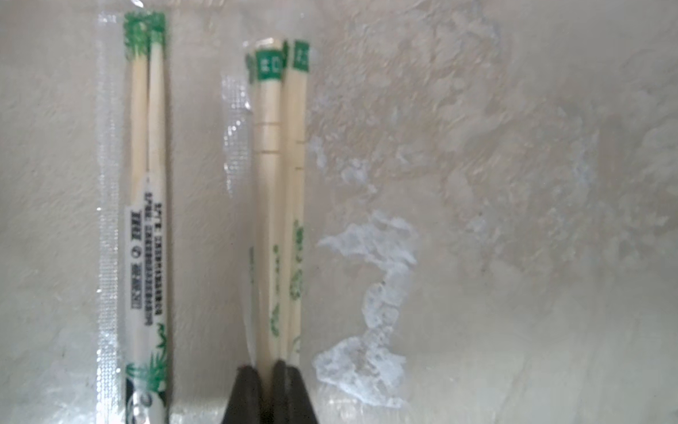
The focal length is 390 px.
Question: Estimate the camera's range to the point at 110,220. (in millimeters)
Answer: 106 millimeters.

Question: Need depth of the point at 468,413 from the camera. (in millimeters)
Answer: 150 millimeters.

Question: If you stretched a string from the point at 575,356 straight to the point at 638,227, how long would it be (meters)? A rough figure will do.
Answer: 0.05 meters.

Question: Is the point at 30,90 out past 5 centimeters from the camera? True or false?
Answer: True.

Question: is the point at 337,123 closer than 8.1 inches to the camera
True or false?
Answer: True.

